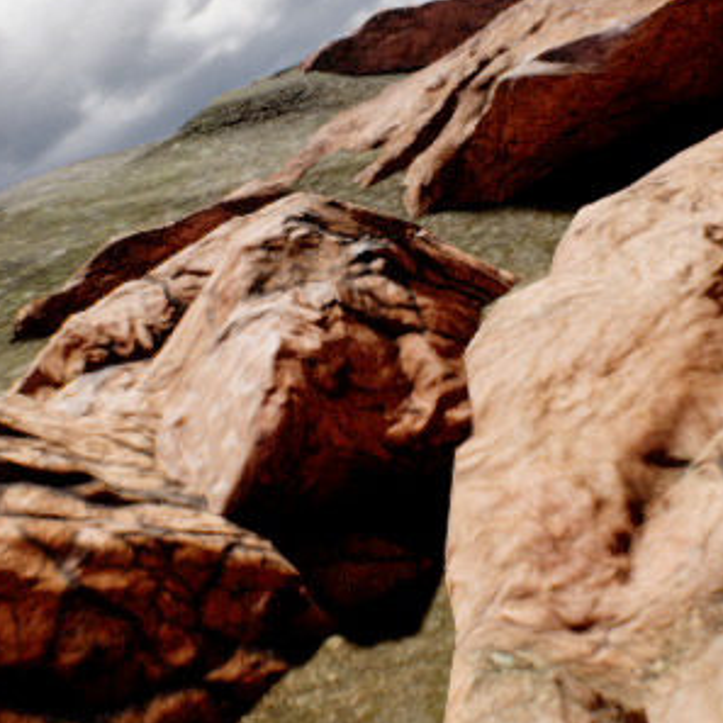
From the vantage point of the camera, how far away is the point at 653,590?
1491 centimetres

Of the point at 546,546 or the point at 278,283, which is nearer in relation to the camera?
the point at 546,546

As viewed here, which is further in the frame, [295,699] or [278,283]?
[278,283]

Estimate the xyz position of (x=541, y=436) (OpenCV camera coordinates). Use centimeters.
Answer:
(404, 156, 1795)

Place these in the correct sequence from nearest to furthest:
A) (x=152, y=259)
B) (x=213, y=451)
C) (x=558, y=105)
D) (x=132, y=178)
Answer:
1. (x=213, y=451)
2. (x=558, y=105)
3. (x=152, y=259)
4. (x=132, y=178)

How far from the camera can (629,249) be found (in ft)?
76.7

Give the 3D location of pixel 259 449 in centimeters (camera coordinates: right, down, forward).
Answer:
(-240, 192, 1888)

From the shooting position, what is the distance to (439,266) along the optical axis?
85.0 ft

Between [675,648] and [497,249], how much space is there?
69.6 feet

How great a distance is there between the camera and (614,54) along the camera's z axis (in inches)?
1382

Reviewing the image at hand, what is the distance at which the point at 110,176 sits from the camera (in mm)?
71496

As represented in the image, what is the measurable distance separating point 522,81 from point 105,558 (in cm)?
2747

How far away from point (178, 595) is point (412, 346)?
8.91 m

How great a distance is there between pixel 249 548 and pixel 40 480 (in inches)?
206

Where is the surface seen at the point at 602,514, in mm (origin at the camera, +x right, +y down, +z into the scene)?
(4869, 2952, 16419)

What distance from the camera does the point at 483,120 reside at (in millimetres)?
36244

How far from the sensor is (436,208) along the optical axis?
39146 mm

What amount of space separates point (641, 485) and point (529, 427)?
283 cm

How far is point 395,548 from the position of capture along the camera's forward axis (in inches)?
739

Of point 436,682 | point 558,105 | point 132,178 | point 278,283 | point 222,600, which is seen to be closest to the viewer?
point 436,682

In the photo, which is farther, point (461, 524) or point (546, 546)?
point (461, 524)

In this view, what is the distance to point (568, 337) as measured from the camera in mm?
20208

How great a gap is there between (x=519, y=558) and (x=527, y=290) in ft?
32.7
